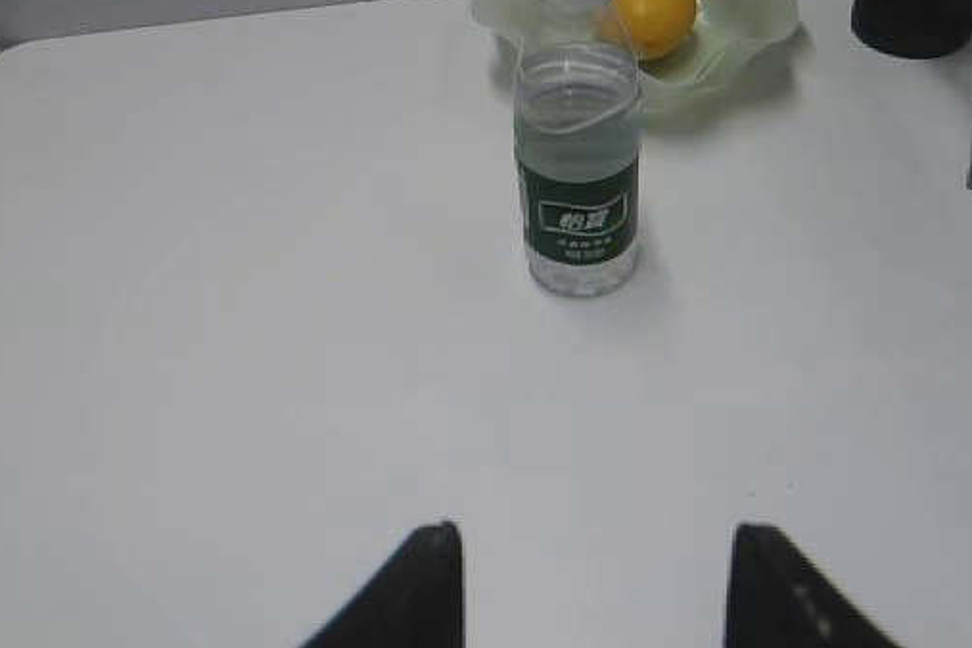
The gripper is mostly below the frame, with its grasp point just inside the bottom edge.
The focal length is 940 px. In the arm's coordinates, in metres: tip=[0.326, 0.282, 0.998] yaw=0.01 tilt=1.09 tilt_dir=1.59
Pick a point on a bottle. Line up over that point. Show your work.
Bottle: pixel (579, 140)
Spot straight below the gripper: below the picture
Gap right in the picture ≈ -0.004 m
Gap up in the picture ≈ 0.284 m
Picture right, in the arm's axes = (cos(yaw), sin(yaw)) = (cos(0.01), sin(0.01)) = (1.000, 0.010)
Picture up, in the arm's axes = (-sin(yaw), cos(yaw)) = (-0.010, 1.000)
Move = gap right · picture right + gap up · picture up = -0.004 · (1.000, 0.010) + 0.284 · (-0.010, 1.000) = (-0.007, 0.284) m
New position = tip + move = (0.326, 0.282) + (-0.007, 0.284) = (0.319, 0.566) m
Distance to move = √((-0.007)² + 0.284²) = 0.284 m
Lined up already (within 0.02 m)? 0.284 ≥ 0.02, so no
